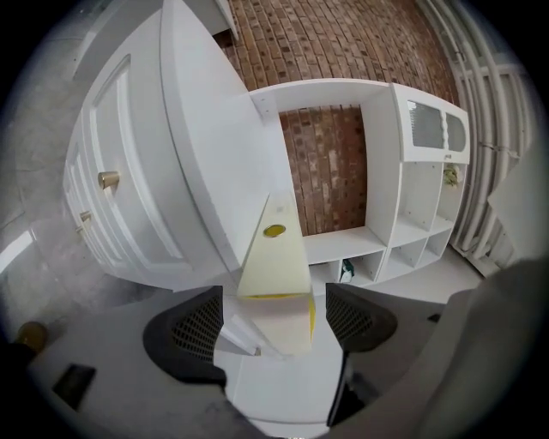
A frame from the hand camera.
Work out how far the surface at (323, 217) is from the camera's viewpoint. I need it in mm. 837 mm
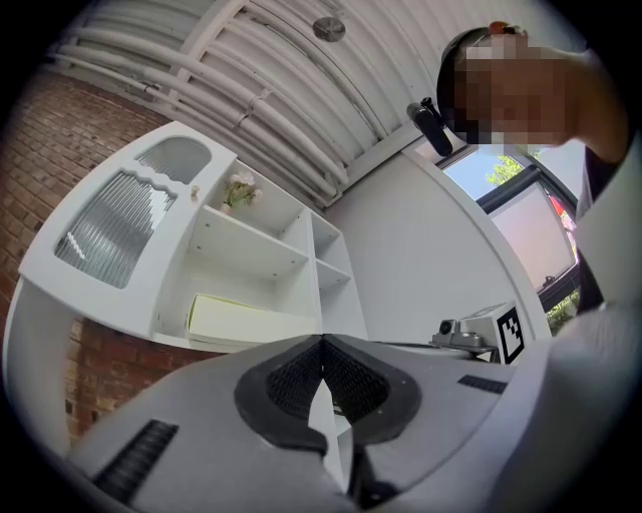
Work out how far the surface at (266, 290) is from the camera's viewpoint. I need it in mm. 641 mm
